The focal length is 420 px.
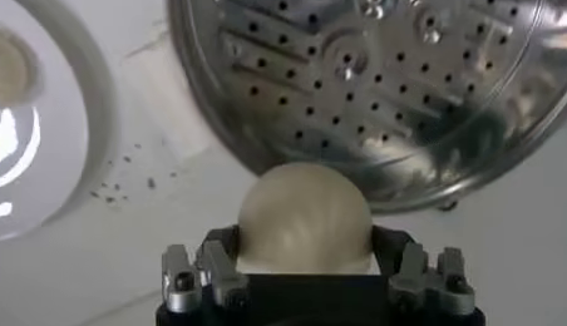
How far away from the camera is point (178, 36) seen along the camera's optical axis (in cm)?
23.8

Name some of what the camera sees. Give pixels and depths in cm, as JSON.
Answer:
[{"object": "perforated steel floor", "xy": [408, 20], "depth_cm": 32.0}, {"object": "bun", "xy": [304, 220], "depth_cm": 23.1}]

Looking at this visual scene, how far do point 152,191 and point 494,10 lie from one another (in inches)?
16.25

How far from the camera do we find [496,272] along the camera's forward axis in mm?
651

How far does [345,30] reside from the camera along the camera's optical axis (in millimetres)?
319

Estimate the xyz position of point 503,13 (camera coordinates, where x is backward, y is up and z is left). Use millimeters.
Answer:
(-319, 118, -174)

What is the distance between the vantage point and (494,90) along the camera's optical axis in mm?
321

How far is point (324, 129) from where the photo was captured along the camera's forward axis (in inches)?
13.90

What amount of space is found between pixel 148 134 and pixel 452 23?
343mm

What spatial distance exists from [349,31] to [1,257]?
503 mm

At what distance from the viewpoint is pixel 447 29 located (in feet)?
1.065

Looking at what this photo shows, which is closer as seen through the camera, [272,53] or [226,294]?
[226,294]

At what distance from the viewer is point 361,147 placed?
0.359m

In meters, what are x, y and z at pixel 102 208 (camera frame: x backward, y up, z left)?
(-0.517, -0.056, 0.224)

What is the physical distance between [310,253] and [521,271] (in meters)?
0.573

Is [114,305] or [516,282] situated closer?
[114,305]

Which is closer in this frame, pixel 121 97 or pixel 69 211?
pixel 121 97

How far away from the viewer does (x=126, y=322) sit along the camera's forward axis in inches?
23.35
